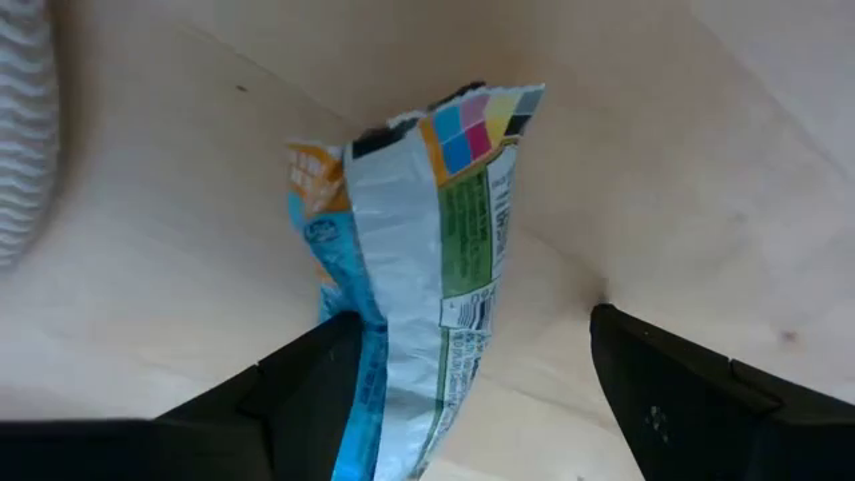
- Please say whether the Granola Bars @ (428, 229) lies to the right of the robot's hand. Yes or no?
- no
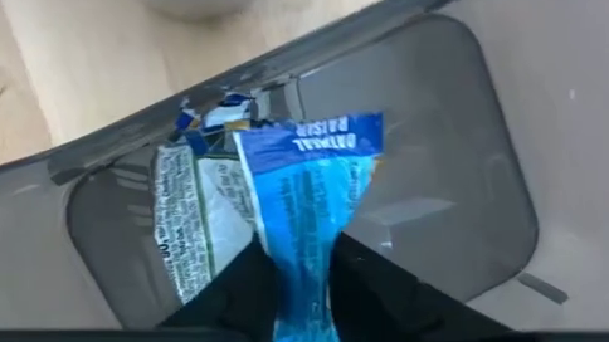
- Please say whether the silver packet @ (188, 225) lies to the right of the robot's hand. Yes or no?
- no
